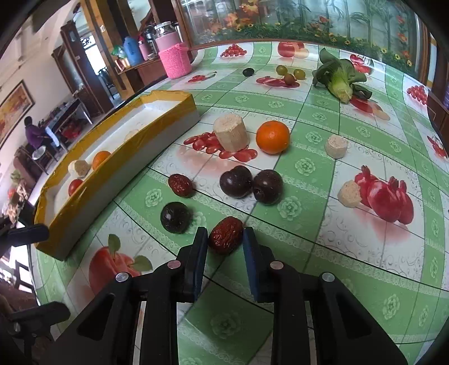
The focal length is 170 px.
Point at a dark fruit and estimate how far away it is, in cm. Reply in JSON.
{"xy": [248, 72], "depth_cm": 31.4}
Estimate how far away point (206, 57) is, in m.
0.477
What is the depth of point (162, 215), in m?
0.134
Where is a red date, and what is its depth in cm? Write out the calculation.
Position in the image: (225, 235)
Edges: (215, 225), (239, 245)
Apparent span = √((239 − 215)² + (245 − 225)²) = 31 px
Actual span ≈ 2.2 cm
Depth = focal length × actual span ÷ apparent span = 170 × 2.2 ÷ 31 = 12.1 cm
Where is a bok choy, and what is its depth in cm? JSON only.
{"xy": [339, 76], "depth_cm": 19.8}
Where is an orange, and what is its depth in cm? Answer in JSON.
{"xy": [273, 137], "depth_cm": 15.1}
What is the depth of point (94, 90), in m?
2.382
